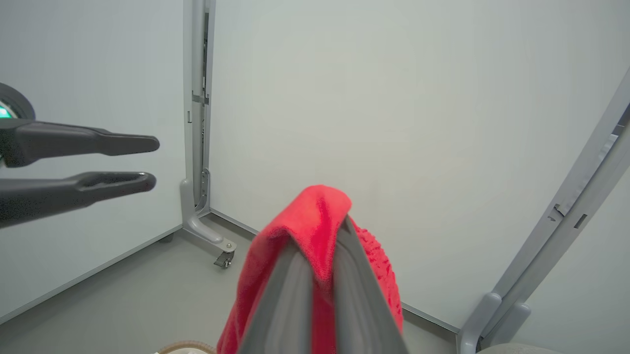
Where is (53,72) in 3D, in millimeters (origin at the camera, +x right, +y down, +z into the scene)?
(-470, -187, 407)

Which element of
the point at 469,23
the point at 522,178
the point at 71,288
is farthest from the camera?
the point at 71,288

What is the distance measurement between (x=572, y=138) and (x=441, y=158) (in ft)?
0.791

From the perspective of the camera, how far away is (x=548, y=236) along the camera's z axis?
1.717 feet

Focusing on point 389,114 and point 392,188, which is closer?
point 389,114

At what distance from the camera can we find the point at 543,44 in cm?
43.4

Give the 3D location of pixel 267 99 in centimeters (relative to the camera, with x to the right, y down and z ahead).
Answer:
(-13.8, -22.4, 70.4)

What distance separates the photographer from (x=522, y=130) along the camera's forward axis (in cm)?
48.8

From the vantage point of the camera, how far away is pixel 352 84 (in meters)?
0.595

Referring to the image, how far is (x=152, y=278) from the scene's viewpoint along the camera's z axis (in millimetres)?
705

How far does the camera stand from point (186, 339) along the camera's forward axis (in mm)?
575

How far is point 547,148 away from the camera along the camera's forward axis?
1.574 feet

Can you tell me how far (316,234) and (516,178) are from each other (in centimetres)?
61.4

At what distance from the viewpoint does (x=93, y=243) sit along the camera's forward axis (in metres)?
0.575

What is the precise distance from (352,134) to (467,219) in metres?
0.348

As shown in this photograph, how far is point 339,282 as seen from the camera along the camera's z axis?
6.9cm

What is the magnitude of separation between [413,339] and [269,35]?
3.087 ft

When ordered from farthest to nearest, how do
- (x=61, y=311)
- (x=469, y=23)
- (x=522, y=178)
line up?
(x=61, y=311)
(x=522, y=178)
(x=469, y=23)

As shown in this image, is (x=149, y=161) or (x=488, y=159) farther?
(x=149, y=161)

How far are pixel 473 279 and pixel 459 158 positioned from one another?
1.041 ft

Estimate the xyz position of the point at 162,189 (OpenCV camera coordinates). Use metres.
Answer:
(-0.448, 0.041, 0.705)

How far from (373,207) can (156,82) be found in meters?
0.640

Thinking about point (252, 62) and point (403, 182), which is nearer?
point (403, 182)
